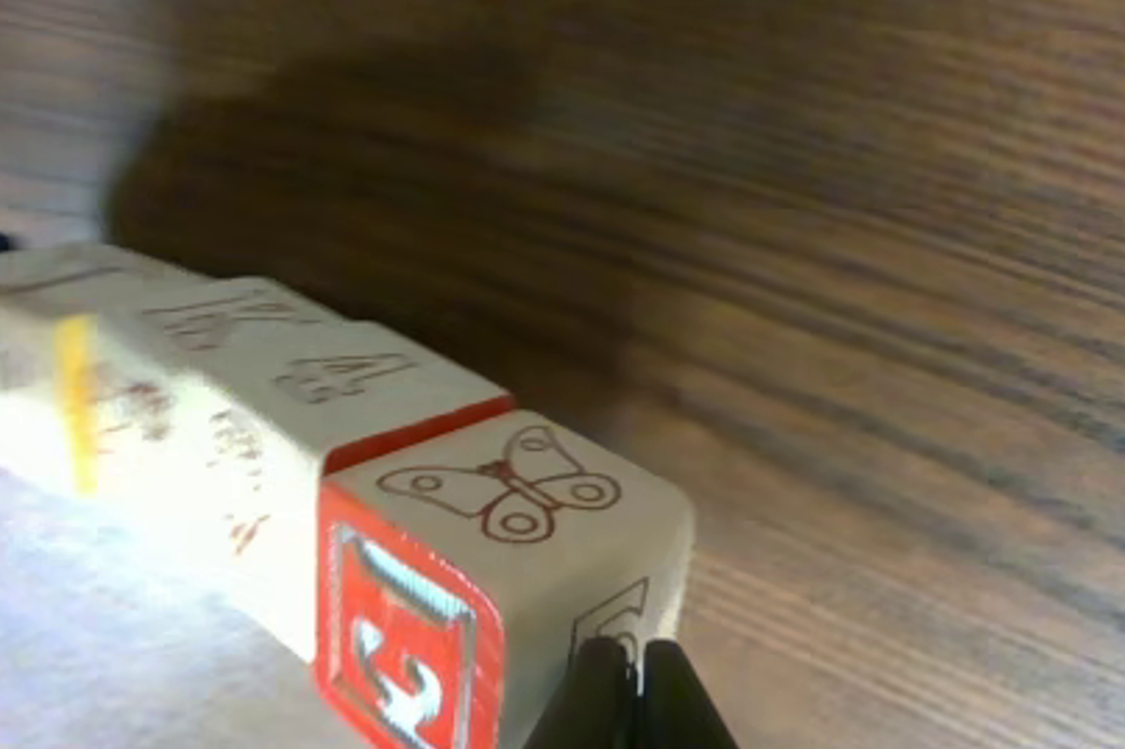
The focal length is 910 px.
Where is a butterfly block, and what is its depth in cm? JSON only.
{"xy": [505, 538], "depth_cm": 9.2}
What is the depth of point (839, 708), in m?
0.13
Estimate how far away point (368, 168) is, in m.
0.14
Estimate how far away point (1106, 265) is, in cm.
10.5
